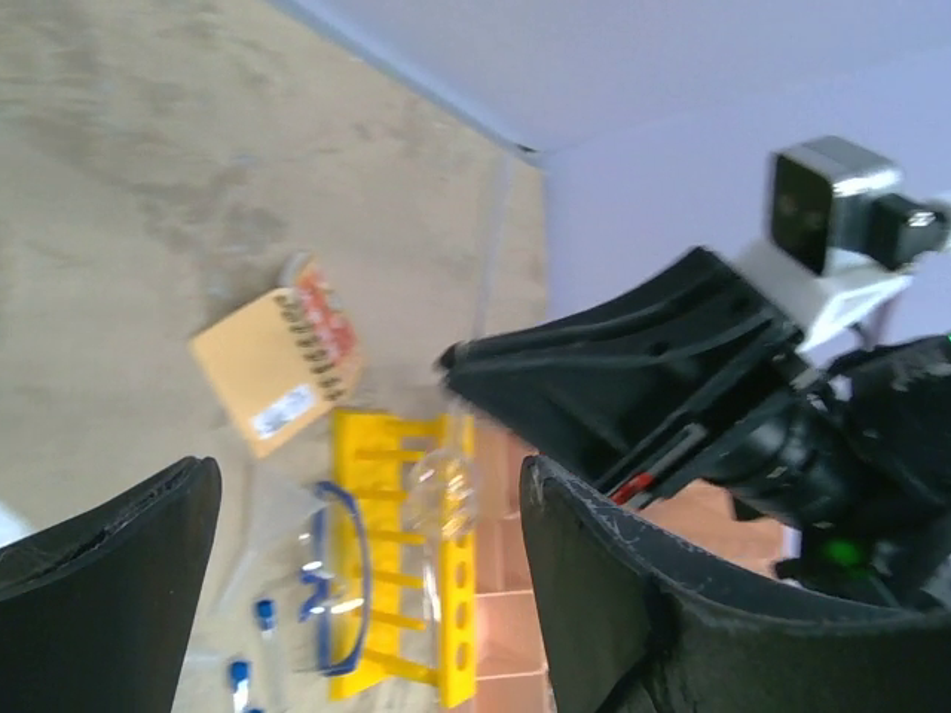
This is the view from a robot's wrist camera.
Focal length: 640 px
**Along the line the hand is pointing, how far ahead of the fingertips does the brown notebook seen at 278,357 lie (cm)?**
23.6

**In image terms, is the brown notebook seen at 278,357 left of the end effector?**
Yes.

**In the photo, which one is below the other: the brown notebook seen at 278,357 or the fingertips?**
The fingertips.

